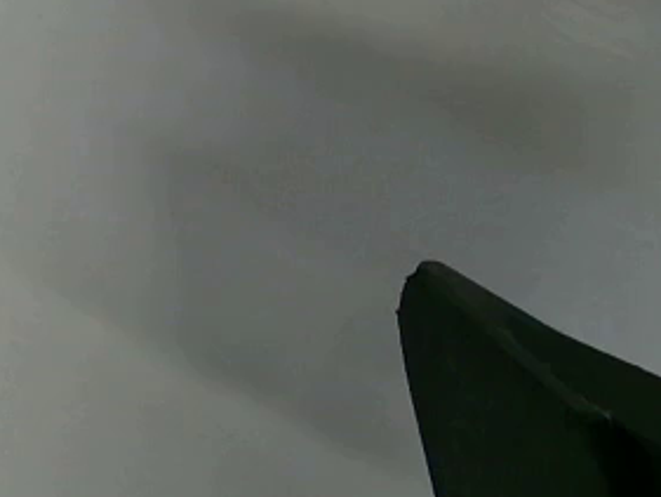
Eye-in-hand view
Operator: Range to the spot at pixel (551, 476) in mm? No need to be exact. Number only.
Robot: 100
Operator: Need depth of the spot at pixel (158, 229) from the camera. (in mm) No need to be exact. Number only.
Robot: 229
Operator: How far does the camera sit from the spot at pixel (502, 60) in mm? No need to be exact. Number only.
Robot: 191
Operator: Estimate depth: the spot at pixel (434, 34). (in mm) No need to be exact. Number only.
Robot: 194
